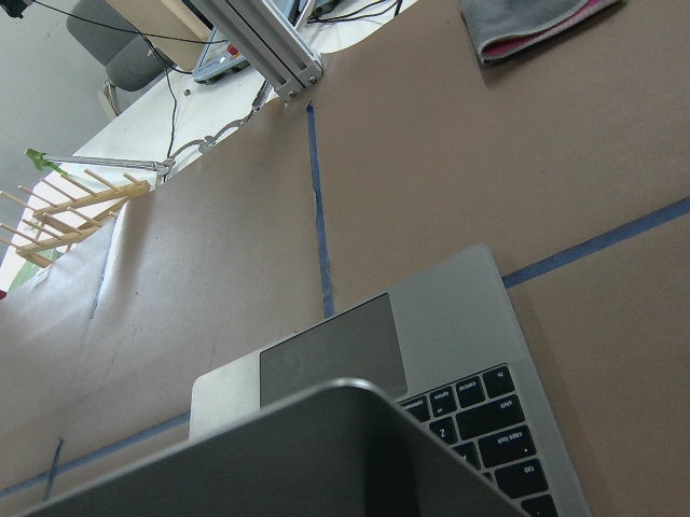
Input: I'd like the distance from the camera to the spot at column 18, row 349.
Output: 78.8 cm
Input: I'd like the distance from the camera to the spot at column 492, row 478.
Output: 27.9 cm
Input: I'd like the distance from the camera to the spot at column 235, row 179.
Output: 63.8 cm
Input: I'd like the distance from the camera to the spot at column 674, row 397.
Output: 25.5 cm
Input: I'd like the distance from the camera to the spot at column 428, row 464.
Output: 11.6 cm
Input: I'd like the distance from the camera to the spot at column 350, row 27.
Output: 85.4 cm
